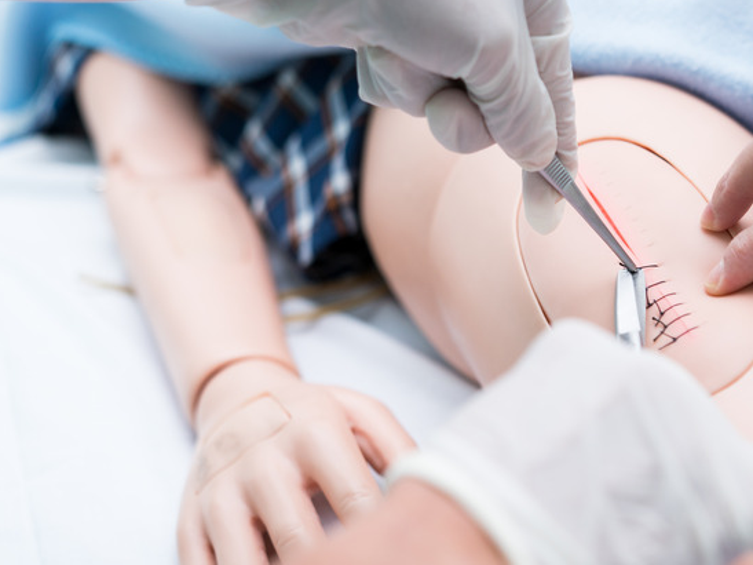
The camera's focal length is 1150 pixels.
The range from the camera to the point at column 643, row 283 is 47 cm.
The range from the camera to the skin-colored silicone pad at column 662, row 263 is 48 cm.
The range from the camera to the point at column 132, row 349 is 61 cm.
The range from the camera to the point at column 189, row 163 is 68 cm.
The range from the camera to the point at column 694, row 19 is 57 cm.
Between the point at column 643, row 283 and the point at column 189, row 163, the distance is 33 cm.
